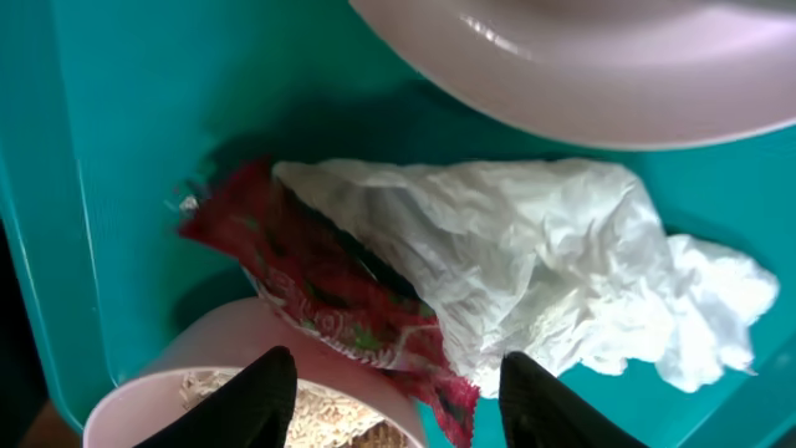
- Figure out the three-component gripper-frame offset to the crumpled white napkin at <535, 269>. Answer in inches. Positive means left and down and forward.
= [-1.7, -0.1, +1.5]
- Which side of the fingers is the red wrapper at <336, 299> on, and how far over? Answer in inches. Use signs: + is left.
= +0.7
- How far in front of the tool tip does the red wrapper at <336, 299> sit along the gripper's axis, ignoring sideways offset? Answer in inches.
= 1.1
